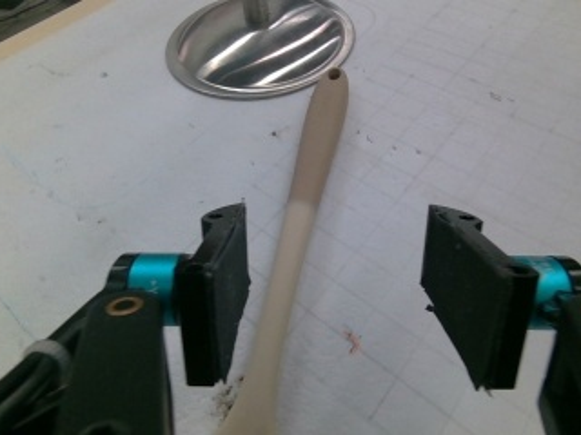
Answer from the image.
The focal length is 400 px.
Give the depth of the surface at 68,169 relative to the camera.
251 millimetres.
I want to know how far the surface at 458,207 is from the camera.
209 millimetres.
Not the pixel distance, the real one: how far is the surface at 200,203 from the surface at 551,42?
276 millimetres.
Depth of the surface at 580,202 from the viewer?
204 millimetres.
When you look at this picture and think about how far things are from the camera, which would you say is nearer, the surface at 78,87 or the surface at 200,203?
The surface at 200,203.
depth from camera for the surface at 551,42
282 millimetres.
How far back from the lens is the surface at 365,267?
193 millimetres.
